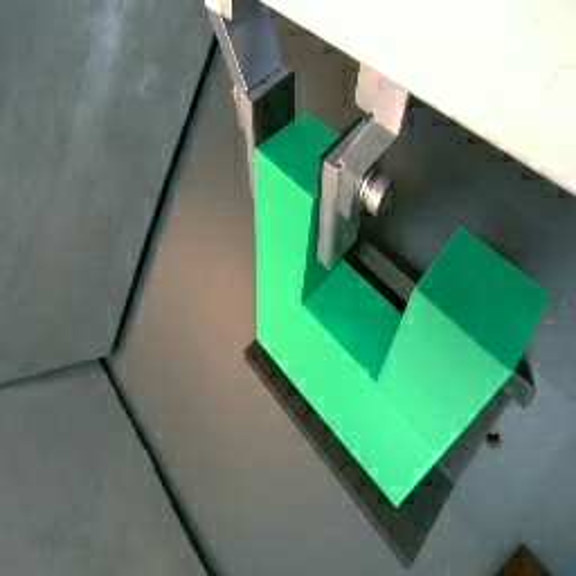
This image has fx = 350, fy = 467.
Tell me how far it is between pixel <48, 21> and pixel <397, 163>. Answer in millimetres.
Approximately 266 mm.
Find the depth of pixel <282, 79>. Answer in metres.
Its depth is about 0.130 m.
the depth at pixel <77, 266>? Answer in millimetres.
Pixel <77, 266> sits about 317 mm away.
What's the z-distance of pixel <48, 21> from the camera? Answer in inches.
Close to 10.2 in.
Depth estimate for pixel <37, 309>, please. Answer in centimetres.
It's roughly 32.6 cm from the lens.
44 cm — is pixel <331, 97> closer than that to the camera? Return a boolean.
True
